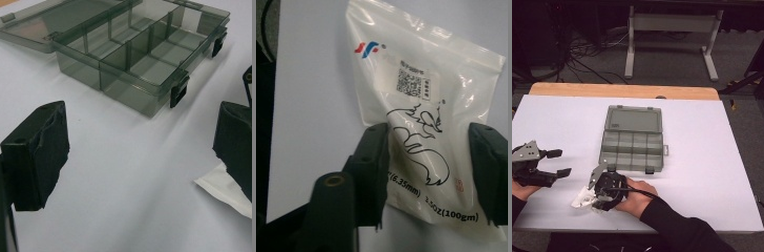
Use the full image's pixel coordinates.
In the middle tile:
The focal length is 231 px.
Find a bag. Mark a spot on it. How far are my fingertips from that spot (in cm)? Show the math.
Where the fingertips would meet: at (426, 140), depth ≈ 11.2 cm
Bag: at (425, 127), depth ≈ 8.7 cm
Forward = object depth - fingertip depth = 8.7 - 11.2 = -2.5 cm
Right of the fingertips ≈ -0.3 cm
Down from the fingertips ≈ -0.6 cm
Straight-line distance = sqrt(forward^2 + right^2 + down^2) = sqrt((-2.5)^2 + (-0.3)^2 + (-0.6)^2) = 2.6 cm
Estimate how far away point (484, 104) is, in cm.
9.4
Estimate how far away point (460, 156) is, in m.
0.088
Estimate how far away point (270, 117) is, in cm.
19.0
